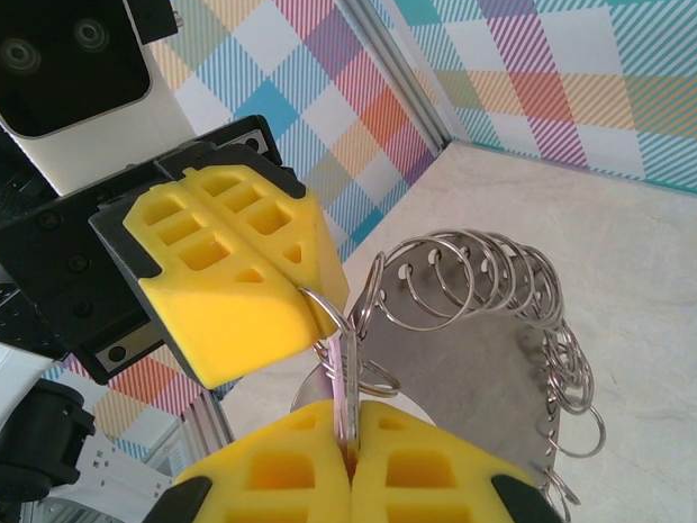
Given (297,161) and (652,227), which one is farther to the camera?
(297,161)

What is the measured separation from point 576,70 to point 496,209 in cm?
24.0

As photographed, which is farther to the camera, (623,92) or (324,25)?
(324,25)

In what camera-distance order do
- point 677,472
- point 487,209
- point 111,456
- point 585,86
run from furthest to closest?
point 487,209 > point 585,86 > point 111,456 > point 677,472

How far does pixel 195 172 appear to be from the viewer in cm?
13.2

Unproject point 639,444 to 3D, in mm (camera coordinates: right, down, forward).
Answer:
(291, 184, 443)

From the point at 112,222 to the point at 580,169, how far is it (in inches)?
28.47

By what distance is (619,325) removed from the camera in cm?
51.8

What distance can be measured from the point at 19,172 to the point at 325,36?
2.276ft

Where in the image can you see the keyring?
[555,291]

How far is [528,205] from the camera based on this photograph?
701mm

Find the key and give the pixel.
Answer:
(350, 378)

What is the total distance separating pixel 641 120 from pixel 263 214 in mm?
601

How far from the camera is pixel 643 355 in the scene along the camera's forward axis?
486mm

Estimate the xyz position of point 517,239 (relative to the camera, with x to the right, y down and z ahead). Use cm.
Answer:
(25.8, -3.4, 67.7)

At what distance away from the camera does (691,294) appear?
494 mm

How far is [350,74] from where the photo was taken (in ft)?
2.677

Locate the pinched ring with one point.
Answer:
(325,310)

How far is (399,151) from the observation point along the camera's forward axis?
0.937 m

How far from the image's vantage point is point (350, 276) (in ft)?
2.792
